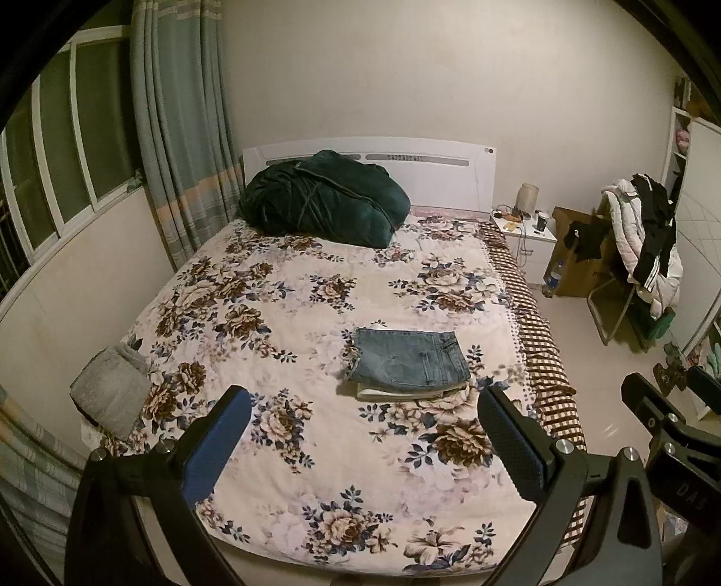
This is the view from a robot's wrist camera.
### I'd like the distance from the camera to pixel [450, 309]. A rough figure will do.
1.0 m

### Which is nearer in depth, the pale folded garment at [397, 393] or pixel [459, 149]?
the pale folded garment at [397, 393]

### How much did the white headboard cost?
Can't tell from the photo

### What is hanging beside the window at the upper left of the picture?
A curtain

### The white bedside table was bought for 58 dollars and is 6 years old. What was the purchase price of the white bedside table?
58 dollars

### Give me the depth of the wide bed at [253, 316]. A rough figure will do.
1.0 m

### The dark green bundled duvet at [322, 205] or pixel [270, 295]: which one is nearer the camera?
pixel [270, 295]

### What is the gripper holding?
Nothing

